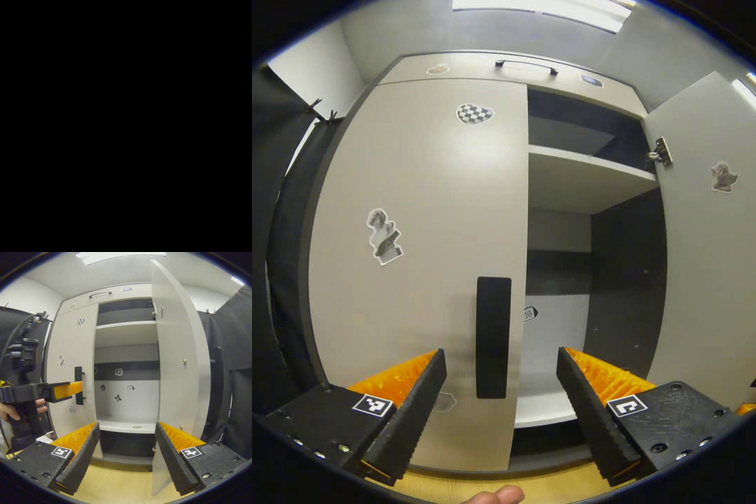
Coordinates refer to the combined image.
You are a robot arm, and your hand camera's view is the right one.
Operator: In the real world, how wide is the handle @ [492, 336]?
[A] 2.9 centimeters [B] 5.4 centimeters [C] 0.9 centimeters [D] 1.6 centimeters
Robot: [A] 2.9 centimeters
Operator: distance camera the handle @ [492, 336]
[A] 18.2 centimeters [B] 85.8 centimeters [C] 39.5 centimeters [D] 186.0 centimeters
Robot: [A] 18.2 centimeters
